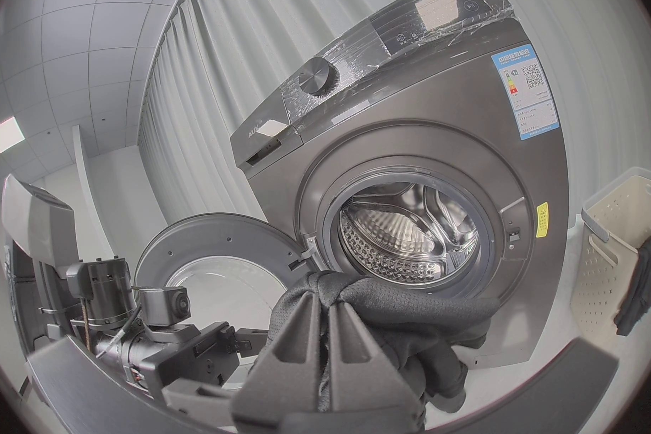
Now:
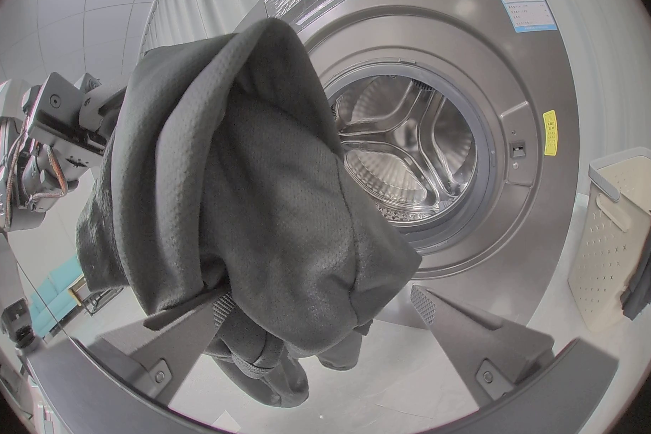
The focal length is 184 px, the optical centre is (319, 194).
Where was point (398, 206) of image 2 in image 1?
[408, 258]
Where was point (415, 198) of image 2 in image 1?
[423, 249]
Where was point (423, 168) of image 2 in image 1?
[428, 224]
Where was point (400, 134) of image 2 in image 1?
[406, 196]
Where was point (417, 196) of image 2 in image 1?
[425, 247]
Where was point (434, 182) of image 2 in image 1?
[440, 235]
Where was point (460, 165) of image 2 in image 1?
[463, 219]
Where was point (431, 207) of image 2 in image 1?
[439, 257]
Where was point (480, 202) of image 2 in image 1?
[482, 274]
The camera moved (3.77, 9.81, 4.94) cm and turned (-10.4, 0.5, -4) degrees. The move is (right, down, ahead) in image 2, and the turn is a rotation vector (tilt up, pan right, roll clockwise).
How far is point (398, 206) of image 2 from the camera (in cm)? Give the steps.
Same point in image 1: (408, 258)
Lens distortion: too large to triangulate
Depth ≈ 56.4 cm
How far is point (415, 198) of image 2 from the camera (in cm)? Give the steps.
Same point in image 1: (423, 249)
Lens distortion: too large to triangulate
Depth ≈ 55.2 cm
